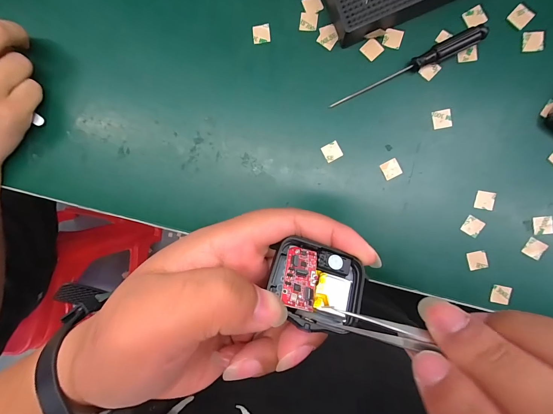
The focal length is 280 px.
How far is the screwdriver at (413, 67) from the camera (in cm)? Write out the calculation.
Opposite edges: (332, 107), (487, 26)
Actual size parallel to the image plane ≈ 14.8 cm
Size in pixels = √((487 - 332)² + (107 - 26)²) = 175 px
Distance = focal length · actual size / size in pixels = 280 · 14.8 / 175 = 23.7 cm
